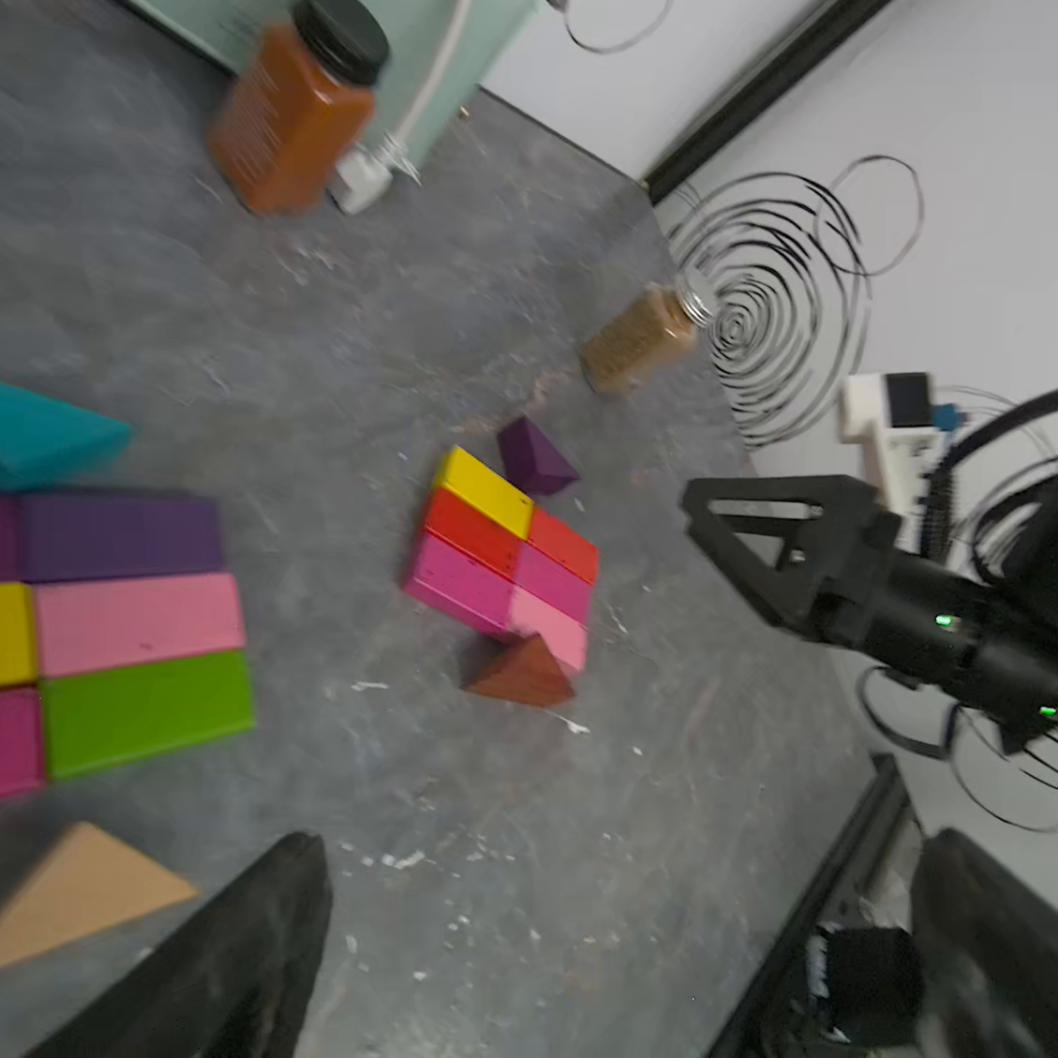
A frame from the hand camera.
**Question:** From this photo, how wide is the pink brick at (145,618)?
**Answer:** Probably around 2.8 centimetres.

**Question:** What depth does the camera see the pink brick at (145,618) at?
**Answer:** About 22.6 centimetres from the camera.

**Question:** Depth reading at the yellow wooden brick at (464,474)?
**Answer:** 36.8 centimetres, roughly.

